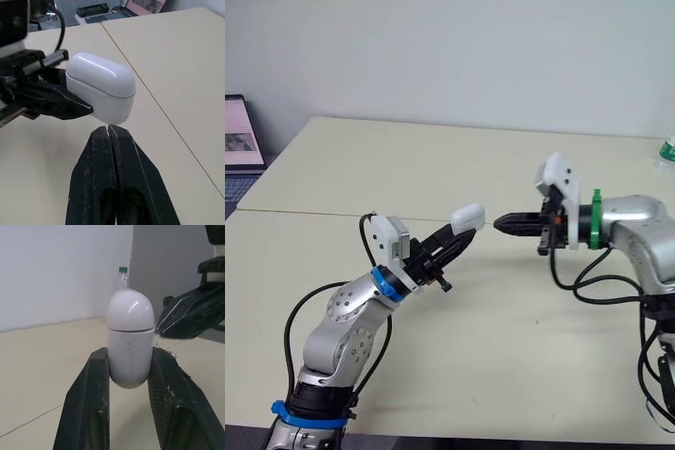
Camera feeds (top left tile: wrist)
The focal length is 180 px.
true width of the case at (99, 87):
31 mm
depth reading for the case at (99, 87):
111 mm
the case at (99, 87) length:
48 mm
